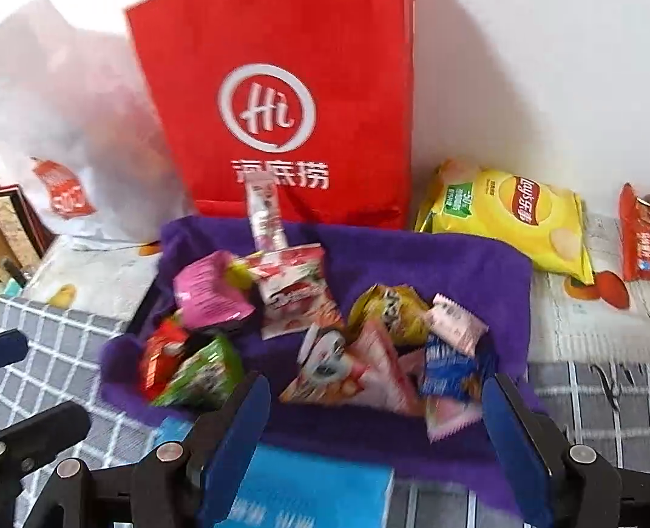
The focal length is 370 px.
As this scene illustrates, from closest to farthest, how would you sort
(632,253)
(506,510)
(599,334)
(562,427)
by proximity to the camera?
(506,510) → (562,427) → (599,334) → (632,253)

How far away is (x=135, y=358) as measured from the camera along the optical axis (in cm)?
29.4

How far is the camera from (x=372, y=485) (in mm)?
181

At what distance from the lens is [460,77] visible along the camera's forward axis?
32.8 cm

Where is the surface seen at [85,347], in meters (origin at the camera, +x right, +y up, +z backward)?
(-0.257, -0.083, -0.330)

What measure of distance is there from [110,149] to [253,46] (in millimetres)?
190

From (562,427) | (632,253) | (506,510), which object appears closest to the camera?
(506,510)

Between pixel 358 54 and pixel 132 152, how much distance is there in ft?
0.844

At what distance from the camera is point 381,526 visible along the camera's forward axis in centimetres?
16.5

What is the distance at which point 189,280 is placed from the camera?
0.291m

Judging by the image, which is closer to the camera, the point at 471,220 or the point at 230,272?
the point at 230,272

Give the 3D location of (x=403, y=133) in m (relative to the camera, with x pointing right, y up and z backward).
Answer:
(0.058, 0.101, -0.270)

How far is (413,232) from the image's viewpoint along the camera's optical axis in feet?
1.110

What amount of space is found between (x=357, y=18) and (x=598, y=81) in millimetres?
268

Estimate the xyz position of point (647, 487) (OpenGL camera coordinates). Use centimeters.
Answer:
(7.2, -5.2, -4.9)

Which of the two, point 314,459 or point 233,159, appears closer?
point 314,459

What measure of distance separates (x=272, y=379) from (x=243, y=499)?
117 mm

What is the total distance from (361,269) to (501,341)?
148mm

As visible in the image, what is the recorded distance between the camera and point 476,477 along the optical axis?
19.3 centimetres

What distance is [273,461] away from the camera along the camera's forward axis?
19.6cm

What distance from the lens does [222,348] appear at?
0.254 metres

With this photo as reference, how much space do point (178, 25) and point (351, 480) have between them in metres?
0.340

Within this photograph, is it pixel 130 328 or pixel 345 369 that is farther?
pixel 130 328
